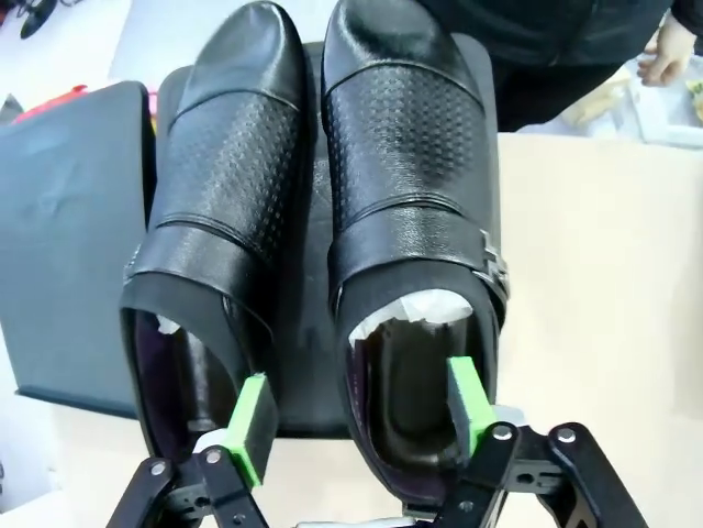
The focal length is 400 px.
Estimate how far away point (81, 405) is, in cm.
27.8
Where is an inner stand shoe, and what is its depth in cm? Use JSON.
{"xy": [419, 294], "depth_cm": 13.3}
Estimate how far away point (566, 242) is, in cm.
30.4
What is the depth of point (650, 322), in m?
0.289
